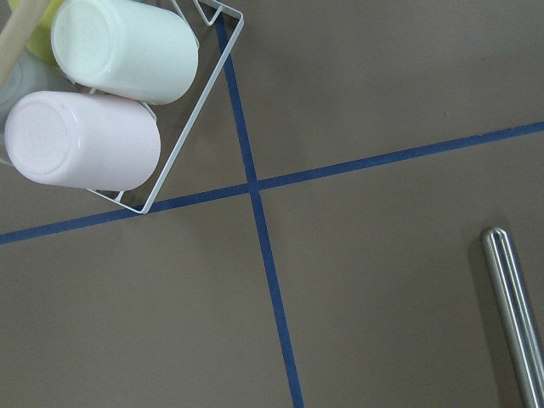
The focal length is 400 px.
Prompt: Given the surface at 71,21 and the surface at 487,87, return the one farther from the camera.
Response: the surface at 487,87

Prompt: camera to the surface at 190,323 distance pls
Measure in cm.
Response: 38.4 cm

Prompt: I want to know how far the surface at 245,14 is from the camera. Measure in cm.
Response: 41.1 cm

Prompt: Work out how far the surface at 464,364 is from the camera's viewpoint. Measure in cm.
Response: 37.8 cm

Prompt: Let me know the depth of the surface at 420,391. Measure in cm.
Response: 37.6 cm

